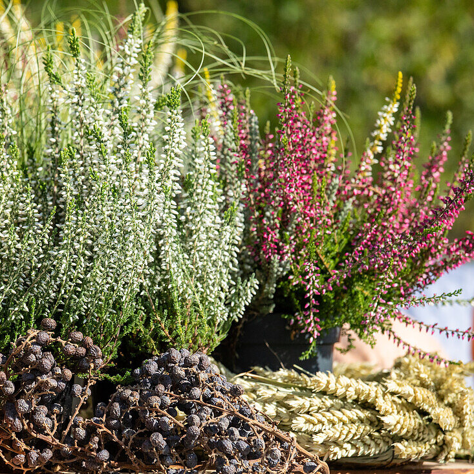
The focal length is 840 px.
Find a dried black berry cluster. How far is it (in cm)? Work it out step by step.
Location: (37, 394)
Opposite edges: (5, 462), (72, 332)
Size in pixels = sqrt((72 - 5)^2 + (462 - 332)^2) = 146 px
Real size: about 11.8 cm
Distance = focal length * real size / size in pixels = 840 * 11.8 / 146 = 67.9 cm
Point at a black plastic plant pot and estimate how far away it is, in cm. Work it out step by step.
Location: (274, 346)
Opposite edges: (222, 345), (332, 349)
Size in pixels = sqrt((332 - 222)^2 + (349 - 345)^2) = 110 px
Real size: about 10.9 cm
Distance = focal length * real size / size in pixels = 840 * 10.9 / 110 = 83.2 cm
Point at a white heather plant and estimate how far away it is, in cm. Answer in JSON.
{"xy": [97, 219], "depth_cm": 71.9}
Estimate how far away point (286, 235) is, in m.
0.787
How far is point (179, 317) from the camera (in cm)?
73.1
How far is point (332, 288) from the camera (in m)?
0.794
